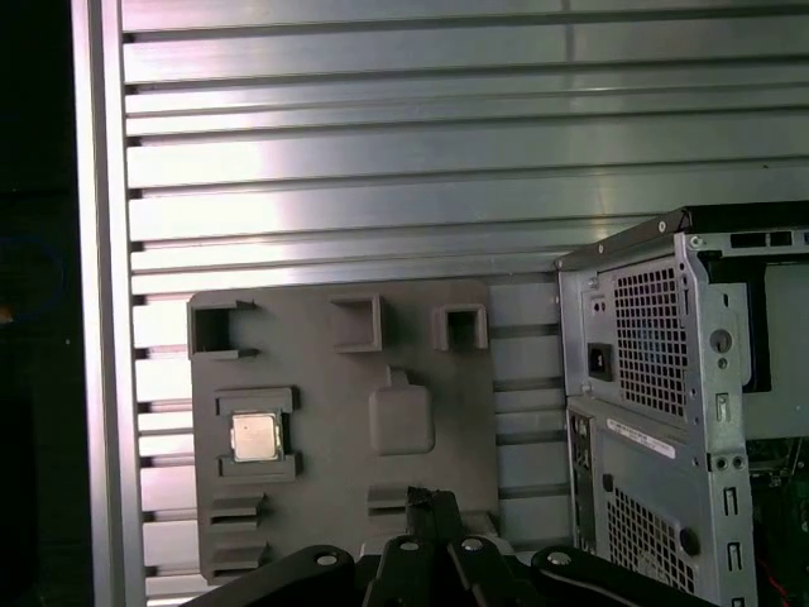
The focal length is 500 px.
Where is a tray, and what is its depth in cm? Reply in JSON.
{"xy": [340, 417], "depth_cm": 36.3}
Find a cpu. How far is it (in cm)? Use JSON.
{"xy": [255, 438], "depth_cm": 34.8}
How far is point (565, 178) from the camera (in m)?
0.381
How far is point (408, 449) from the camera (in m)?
0.225
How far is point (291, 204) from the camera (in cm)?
37.6
